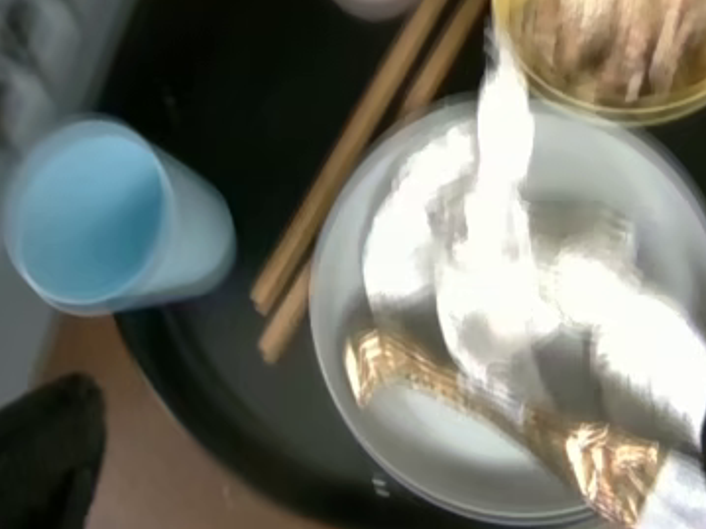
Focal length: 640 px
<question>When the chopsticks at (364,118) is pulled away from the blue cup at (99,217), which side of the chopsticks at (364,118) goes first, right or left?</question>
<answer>right</answer>
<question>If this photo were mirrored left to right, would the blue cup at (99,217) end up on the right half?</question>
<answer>yes</answer>
